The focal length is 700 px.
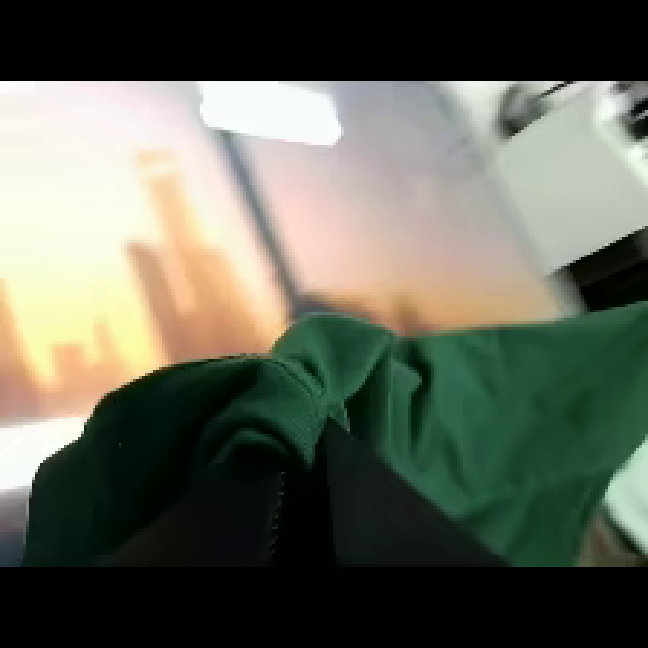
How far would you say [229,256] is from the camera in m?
0.654

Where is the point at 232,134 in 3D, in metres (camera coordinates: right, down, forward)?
(-0.072, -0.209, 0.724)

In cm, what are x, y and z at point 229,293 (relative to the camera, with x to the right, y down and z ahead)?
(-6.6, -3.8, 63.5)

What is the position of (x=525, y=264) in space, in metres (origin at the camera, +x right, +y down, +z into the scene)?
(0.345, -0.109, 1.074)

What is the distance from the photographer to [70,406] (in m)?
0.489

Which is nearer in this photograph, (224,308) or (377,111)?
(224,308)

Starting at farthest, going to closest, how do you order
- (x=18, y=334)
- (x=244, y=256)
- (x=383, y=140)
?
(x=383, y=140), (x=244, y=256), (x=18, y=334)

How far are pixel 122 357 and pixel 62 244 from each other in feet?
0.327

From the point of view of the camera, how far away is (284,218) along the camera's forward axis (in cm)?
73.3

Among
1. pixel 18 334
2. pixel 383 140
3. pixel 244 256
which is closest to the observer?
pixel 18 334

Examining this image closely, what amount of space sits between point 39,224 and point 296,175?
0.323 meters

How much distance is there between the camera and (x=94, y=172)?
1.920 ft

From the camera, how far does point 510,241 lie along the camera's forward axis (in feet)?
3.509

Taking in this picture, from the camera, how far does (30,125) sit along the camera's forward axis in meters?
0.561

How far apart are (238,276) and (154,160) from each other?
130 millimetres

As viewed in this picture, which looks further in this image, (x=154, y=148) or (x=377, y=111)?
(x=377, y=111)

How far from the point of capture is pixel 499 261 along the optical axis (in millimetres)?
1017

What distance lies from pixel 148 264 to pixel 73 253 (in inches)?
2.64

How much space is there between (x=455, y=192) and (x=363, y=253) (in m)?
0.274

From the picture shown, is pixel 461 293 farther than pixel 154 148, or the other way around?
pixel 461 293

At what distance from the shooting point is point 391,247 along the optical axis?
85.3 centimetres

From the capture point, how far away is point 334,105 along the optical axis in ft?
2.869

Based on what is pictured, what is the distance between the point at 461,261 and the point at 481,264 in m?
0.050
